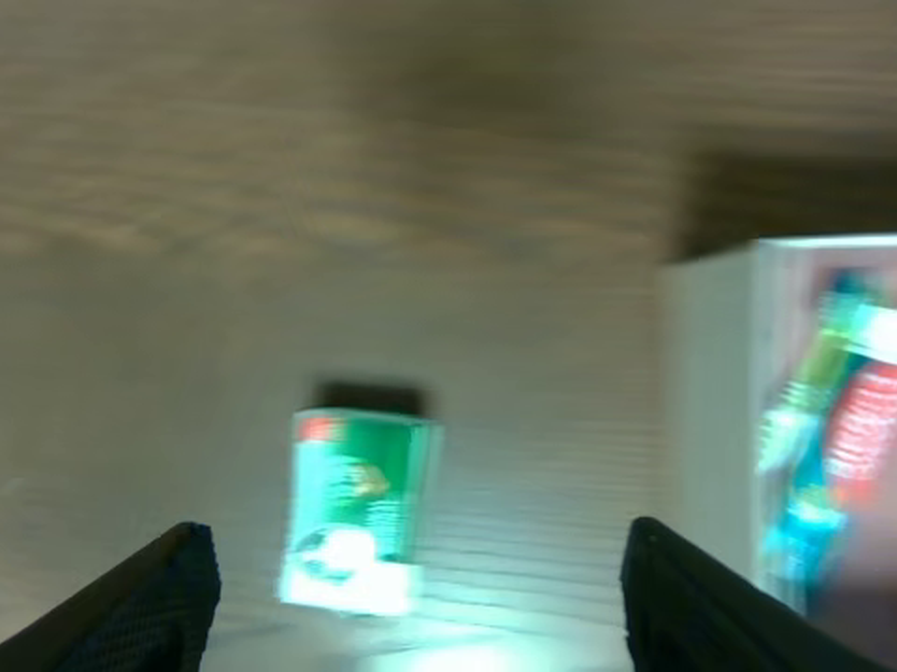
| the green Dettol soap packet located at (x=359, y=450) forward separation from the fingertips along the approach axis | 5.7 inches |
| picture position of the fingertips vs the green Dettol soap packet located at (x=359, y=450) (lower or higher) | lower |
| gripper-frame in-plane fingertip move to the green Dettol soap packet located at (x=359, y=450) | left by 0.7 inches, down by 3.5 inches |
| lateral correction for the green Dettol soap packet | left |
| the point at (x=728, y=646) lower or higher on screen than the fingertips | lower |
